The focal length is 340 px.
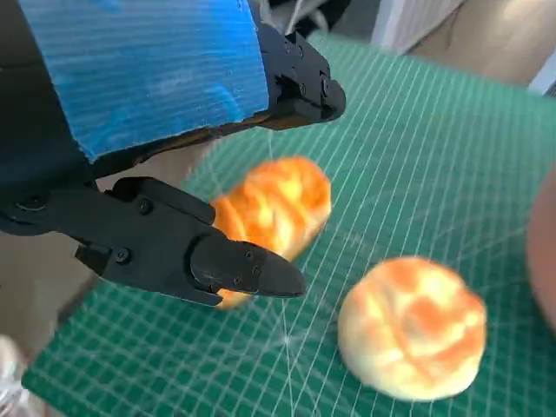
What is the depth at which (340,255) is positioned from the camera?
9.51 inches

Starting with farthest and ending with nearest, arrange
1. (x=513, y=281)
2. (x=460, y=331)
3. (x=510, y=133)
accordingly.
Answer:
1. (x=510, y=133)
2. (x=513, y=281)
3. (x=460, y=331)

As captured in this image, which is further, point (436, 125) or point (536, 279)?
point (436, 125)

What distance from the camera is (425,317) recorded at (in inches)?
6.72

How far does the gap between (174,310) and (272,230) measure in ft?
0.267

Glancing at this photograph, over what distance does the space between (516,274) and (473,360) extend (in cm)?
10.4

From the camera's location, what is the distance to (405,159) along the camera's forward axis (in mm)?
300

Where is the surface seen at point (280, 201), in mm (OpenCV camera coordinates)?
(2, -5, 205)

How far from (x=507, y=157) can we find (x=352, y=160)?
147mm

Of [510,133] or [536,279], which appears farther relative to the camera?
[510,133]

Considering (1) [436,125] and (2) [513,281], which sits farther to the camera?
(1) [436,125]

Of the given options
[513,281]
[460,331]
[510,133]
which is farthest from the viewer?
[510,133]

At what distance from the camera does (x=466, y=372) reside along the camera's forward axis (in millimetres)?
167

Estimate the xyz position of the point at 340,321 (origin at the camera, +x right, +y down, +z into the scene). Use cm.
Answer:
(3.6, 6.3, 19.3)

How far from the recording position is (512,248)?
251mm

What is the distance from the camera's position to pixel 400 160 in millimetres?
299

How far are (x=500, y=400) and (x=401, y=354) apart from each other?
7.9 cm

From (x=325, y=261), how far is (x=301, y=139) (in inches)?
4.79

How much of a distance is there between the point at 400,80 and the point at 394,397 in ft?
1.041

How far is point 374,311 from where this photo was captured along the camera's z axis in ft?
0.585

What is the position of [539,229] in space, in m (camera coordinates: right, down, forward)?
(0.149, 0.011, 0.192)

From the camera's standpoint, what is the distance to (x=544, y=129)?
1.107 feet

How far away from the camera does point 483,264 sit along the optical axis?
9.54 inches
